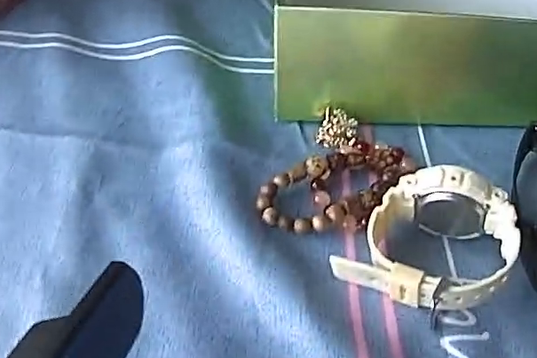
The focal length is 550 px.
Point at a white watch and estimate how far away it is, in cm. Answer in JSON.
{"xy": [453, 202], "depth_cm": 23.3}
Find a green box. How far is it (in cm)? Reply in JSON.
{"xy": [403, 13], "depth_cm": 27.2}
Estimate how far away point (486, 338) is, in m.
0.208
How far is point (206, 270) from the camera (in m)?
0.226
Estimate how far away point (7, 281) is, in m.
0.206
